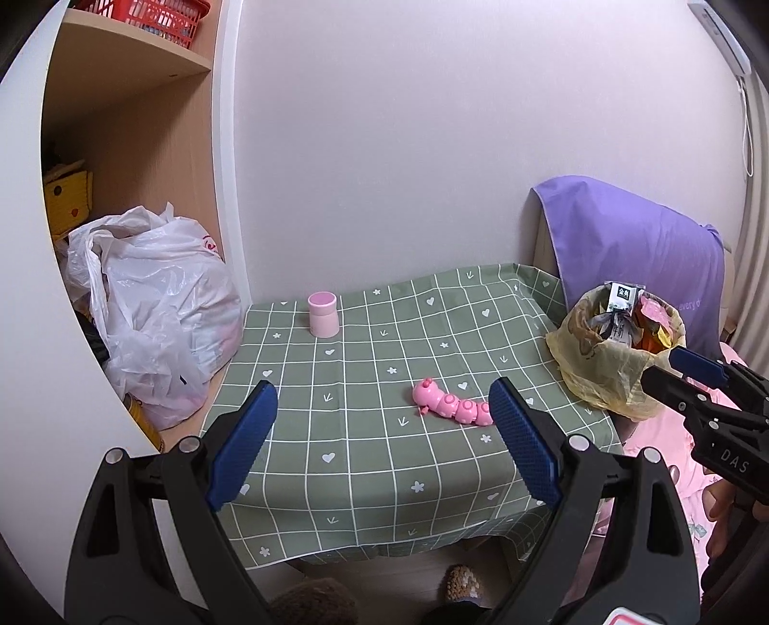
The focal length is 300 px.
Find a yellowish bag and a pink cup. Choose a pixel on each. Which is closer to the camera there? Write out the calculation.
Yellowish bag: pixel (601, 370), depth ≈ 34.9 cm
Pink cup: pixel (323, 315), depth ≈ 49.5 cm
Depths: 34.9 < 49.5
Closer: yellowish bag
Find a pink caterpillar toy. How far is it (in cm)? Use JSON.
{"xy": [452, 404], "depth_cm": 35.9}
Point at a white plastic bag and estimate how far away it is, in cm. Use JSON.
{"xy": [158, 312], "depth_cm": 27.3}
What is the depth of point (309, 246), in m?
0.548
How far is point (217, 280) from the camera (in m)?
0.380
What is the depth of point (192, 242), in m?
0.380
